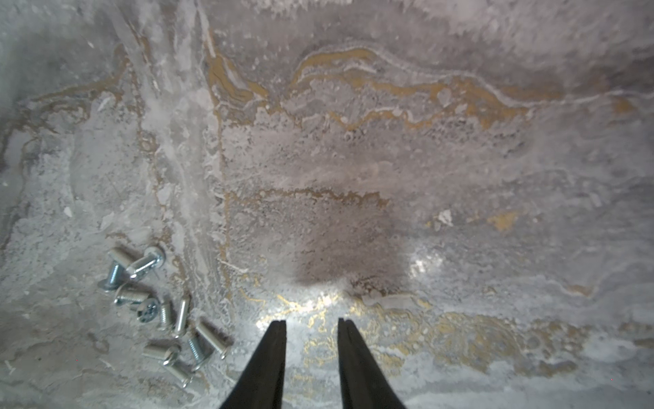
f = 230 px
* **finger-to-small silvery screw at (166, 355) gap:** 0.110 m
